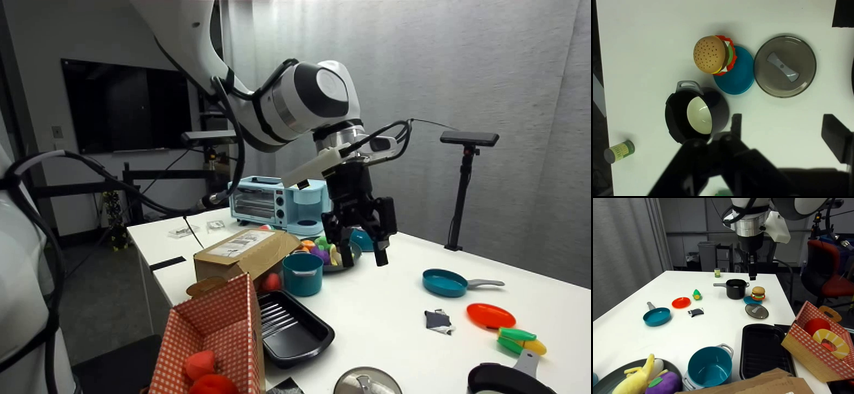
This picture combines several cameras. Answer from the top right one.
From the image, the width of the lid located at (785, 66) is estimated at 4.5in.
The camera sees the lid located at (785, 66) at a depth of 14.7in.
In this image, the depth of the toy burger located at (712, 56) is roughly 14.3in.
